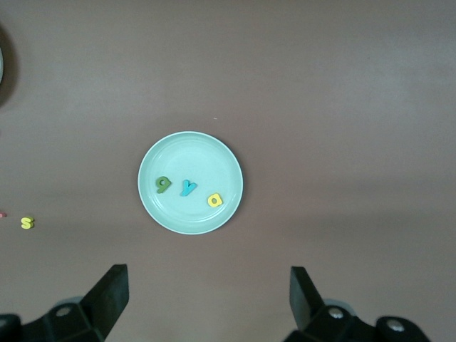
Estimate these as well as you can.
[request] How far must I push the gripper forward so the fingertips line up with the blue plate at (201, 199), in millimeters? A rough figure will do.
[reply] About 378 millimetres.
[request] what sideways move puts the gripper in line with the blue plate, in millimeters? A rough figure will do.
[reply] Roughly 40 millimetres left for the blue plate.
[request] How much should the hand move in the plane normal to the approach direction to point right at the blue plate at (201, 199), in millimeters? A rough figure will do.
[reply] It's 40 millimetres left and 37 millimetres down in the gripper's frame.
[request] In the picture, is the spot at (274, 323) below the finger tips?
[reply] Yes.
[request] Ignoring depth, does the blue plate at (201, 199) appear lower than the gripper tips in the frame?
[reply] No.
